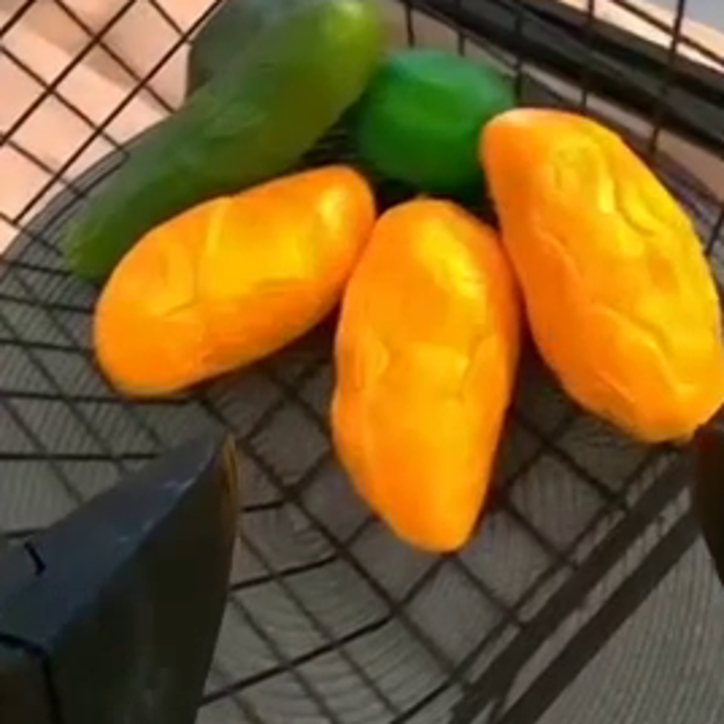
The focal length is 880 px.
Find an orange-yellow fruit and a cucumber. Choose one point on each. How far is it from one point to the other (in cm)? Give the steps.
Orange-yellow fruit: pixel (228, 282), depth ≈ 29.9 cm
Cucumber: pixel (252, 120), depth ≈ 31.6 cm
Difference in the image plane ≈ 5.9 cm
Depth difference = 31.6 - 29.9 = 1.7 cm
Distance = √(difference in the image plane² + depth difference²) = √(5.9² + 1.7²) = 6.1 cm
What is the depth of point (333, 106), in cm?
31.8
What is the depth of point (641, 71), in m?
0.326
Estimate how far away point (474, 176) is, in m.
0.302
